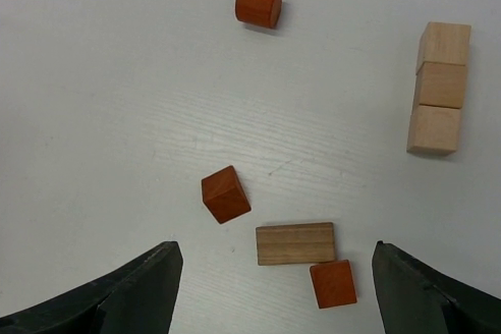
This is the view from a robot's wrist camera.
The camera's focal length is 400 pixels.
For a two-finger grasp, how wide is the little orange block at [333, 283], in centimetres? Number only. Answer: 2.9
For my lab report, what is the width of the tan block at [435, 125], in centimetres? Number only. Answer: 3.3
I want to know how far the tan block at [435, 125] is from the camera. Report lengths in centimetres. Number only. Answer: 27.7
